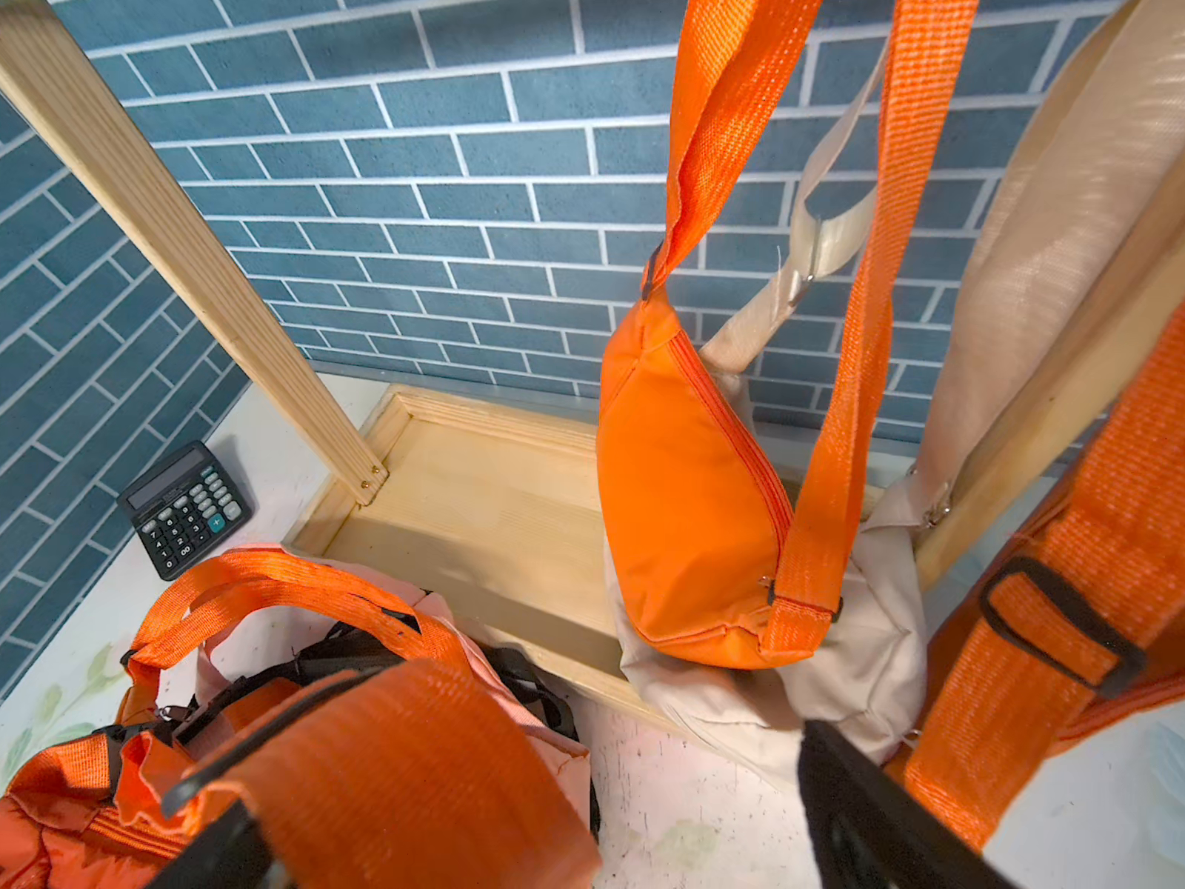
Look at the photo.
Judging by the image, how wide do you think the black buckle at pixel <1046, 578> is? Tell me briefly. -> Close to 19 millimeters.
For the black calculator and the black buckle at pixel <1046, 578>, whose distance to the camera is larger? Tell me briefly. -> The black calculator, I'd say.
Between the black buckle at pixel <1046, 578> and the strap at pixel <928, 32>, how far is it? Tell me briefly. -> 127 millimeters
